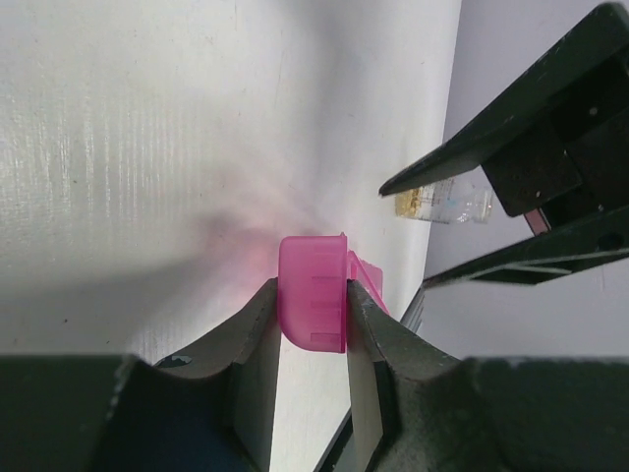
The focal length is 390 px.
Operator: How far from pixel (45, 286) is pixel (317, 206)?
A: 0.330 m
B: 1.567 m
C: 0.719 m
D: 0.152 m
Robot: D
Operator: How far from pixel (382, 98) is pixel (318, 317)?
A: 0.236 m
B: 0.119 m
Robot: A
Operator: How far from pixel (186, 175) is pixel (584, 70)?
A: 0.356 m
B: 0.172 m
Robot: B
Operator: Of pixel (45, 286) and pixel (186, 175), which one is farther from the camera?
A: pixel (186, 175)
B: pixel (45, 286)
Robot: A
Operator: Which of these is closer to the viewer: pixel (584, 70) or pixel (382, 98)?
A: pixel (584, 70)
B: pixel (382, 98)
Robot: A
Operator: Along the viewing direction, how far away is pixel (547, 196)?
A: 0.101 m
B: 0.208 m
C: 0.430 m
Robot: B
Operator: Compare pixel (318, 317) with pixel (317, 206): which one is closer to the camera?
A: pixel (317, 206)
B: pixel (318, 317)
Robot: B
